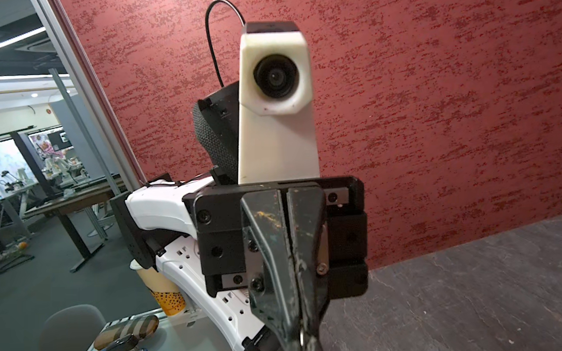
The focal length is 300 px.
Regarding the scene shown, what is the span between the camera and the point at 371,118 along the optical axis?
639 millimetres

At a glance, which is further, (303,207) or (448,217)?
(448,217)

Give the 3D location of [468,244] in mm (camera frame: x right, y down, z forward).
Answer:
(437, 150, 650)

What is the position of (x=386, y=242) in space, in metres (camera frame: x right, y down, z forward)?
(0.269, 0.158, 0.725)

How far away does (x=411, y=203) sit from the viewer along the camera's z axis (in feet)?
2.272

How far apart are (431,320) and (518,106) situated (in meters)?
0.474

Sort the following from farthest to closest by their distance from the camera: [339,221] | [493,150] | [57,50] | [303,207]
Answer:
[493,150] → [57,50] → [339,221] → [303,207]

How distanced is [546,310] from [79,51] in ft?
3.100

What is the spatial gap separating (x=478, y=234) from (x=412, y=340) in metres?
0.376

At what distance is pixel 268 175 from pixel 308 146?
30 millimetres

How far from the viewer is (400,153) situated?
659mm

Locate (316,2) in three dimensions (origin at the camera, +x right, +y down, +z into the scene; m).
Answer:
(0.070, -0.310, 0.581)

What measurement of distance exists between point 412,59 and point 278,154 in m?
0.550

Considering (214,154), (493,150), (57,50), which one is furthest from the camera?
(493,150)

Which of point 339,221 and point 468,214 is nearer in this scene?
point 339,221

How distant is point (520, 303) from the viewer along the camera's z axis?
480 mm

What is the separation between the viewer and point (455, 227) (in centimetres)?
70.8

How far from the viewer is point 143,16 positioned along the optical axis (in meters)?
0.596

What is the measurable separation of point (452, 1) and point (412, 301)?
556 millimetres

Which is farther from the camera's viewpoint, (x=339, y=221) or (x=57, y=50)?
(x=57, y=50)

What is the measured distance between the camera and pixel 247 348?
1.308 feet

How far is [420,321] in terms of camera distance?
1.688 feet

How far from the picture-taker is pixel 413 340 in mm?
487
